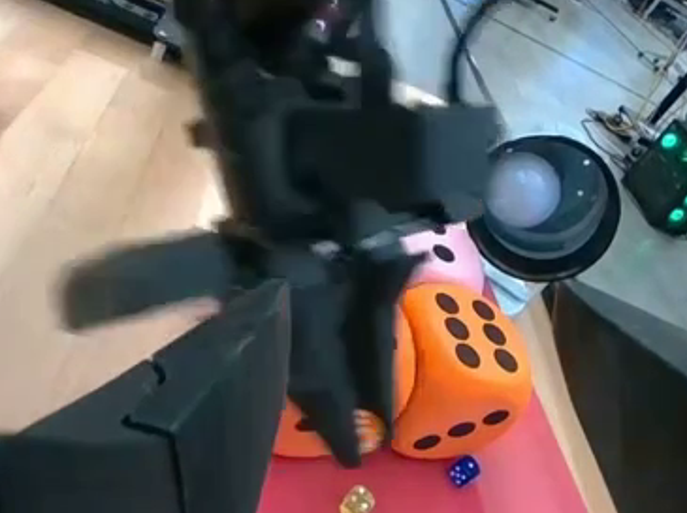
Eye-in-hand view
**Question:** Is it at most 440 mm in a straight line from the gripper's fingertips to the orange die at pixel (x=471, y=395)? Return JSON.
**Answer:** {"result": true}

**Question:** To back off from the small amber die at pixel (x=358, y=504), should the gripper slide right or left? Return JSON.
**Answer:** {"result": "right"}

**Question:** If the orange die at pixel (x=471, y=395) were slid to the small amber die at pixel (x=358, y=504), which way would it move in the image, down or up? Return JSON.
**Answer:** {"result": "down"}

